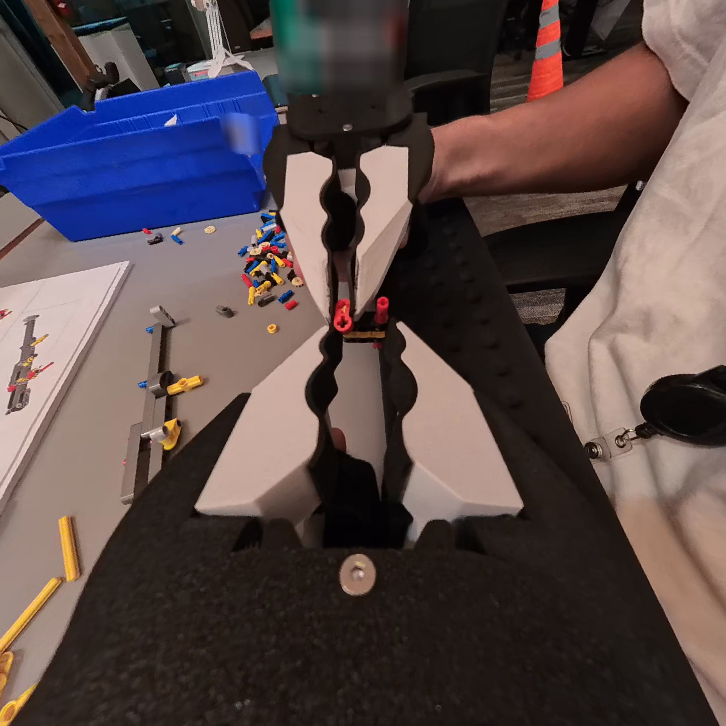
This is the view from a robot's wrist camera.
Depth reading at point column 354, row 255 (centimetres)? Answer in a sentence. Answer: The range from the camera to point column 354, row 255 is 13.0 centimeters.
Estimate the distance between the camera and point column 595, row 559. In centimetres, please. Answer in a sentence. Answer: The distance between the camera and point column 595, row 559 comes out to 5.5 centimeters.
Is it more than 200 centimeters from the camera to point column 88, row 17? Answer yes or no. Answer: Yes
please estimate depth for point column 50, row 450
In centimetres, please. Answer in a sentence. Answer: Point column 50, row 450 is at a depth of 21.5 centimeters.
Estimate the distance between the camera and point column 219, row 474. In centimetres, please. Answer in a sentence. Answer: From where the picture was taken, point column 219, row 474 is about 7.0 centimeters away.
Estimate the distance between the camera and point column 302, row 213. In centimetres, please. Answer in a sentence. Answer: Point column 302, row 213 sits 14.5 centimeters from the camera.
